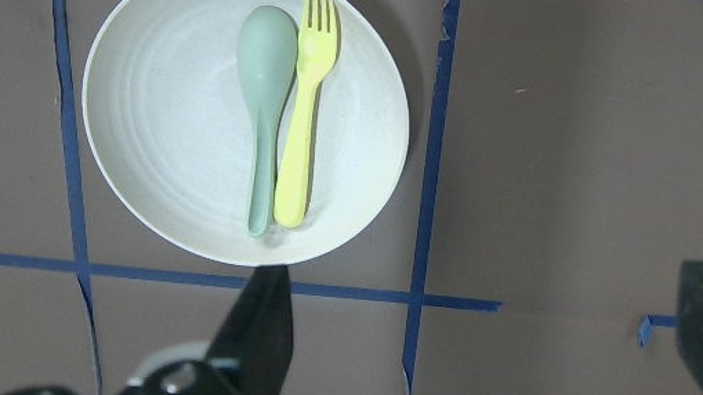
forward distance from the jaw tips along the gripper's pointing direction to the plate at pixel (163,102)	255 millimetres.
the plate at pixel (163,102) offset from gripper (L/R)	Left by 192 millimetres.
